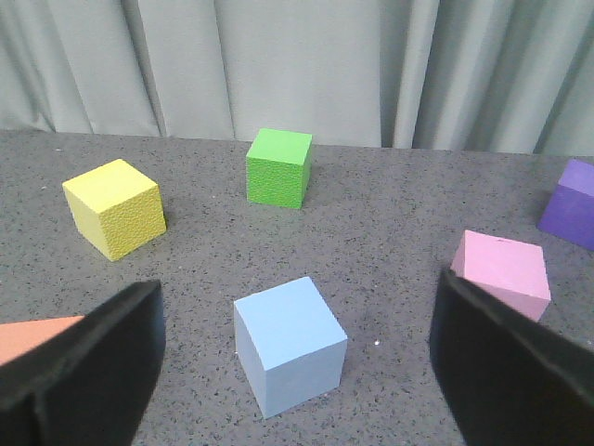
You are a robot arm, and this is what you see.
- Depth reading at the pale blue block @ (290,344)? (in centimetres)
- 30 cm
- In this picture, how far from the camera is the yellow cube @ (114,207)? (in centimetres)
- 40 cm
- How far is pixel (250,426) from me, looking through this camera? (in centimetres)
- 31 cm
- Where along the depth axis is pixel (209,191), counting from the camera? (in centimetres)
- 51 cm
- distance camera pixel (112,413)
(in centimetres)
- 8 cm
